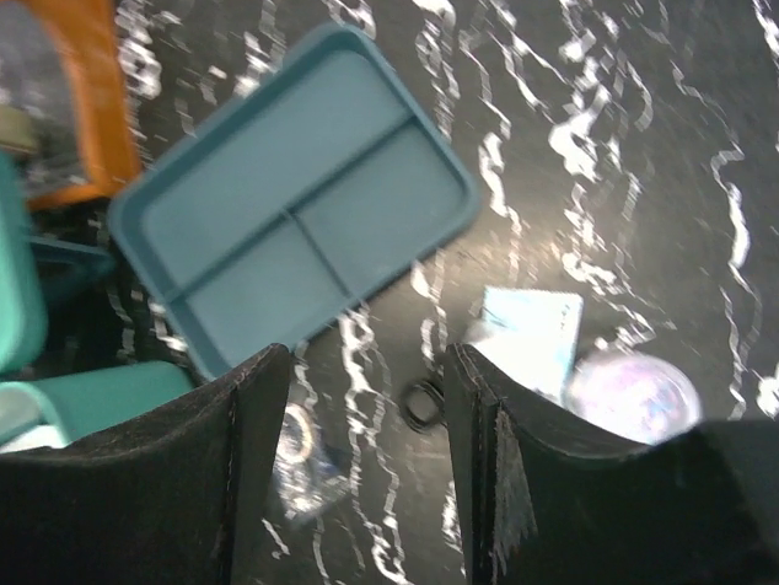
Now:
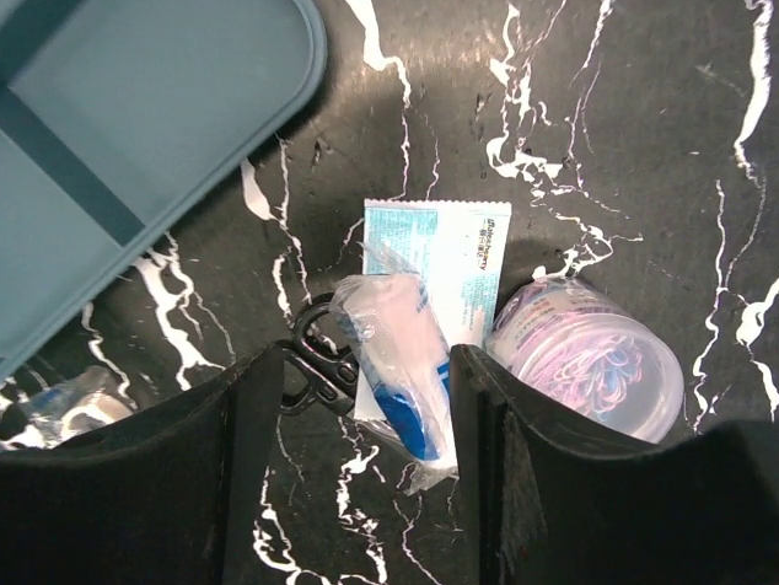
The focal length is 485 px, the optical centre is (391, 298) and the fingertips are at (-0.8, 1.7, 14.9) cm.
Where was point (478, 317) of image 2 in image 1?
[559, 371]
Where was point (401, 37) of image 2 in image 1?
[514, 197]
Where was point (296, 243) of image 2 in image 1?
[442, 313]
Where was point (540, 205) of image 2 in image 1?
[601, 299]
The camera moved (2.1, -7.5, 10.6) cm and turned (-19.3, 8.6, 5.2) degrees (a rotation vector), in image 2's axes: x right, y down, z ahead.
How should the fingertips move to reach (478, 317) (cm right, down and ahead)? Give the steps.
Match in image 1: (559, 371)
Lens distortion: small
Without the rotation = (559, 371) rotated by (19.3, -8.6, -5.2) degrees = (480, 194)
Disparity in y = 194 - 317 = -123 px
Pixels from centre = 194 - 298 = -104 px
Depth = (focal length * move down - pixels from centre * move ahead) / disparity = (485 * (-7.5) - (-104) * 10.6) / (-123) = (-3637.5 - (-1102.4)) / (-123) = -2535.1 / (-123) = 20.6 cm
Right of the camera = (x - centre x) * depth / focal length = (478 - 391) * 20.6 / 485 = 3.7 cm
Down from the camera = (y - centre y) * depth / focal length = (317 - 298) * 20.6 / 485 = 0.8 cm
Offset = (right, down, depth) - fingertips = (3.7, 0.8, 20.6) - (-0.8, 1.7, 14.9) = (4.5, -0.9, 5.7) cm
If I closed now, would that point be between the fingertips? no
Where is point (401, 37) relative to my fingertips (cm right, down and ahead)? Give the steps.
Match in image 1: (514, 197)
Lens distortion: small, but the point shifts too little to triangulate reliably
Estimated depth: about 17.5 cm
Right of the camera = (x - centre x) * depth / focal length = (401 - 391) * 17.5 / 485 = 0.4 cm
Down from the camera = (y - centre y) * depth / focal length = (37 - 298) * 17.5 / 485 = -9.4 cm
Offset = (right, down, depth) - fingertips = (0.4, -9.4, 17.5) - (-0.8, 1.7, 14.9) = (1.2, -11.1, 2.6) cm
If I closed now, would that point be between the fingertips? no
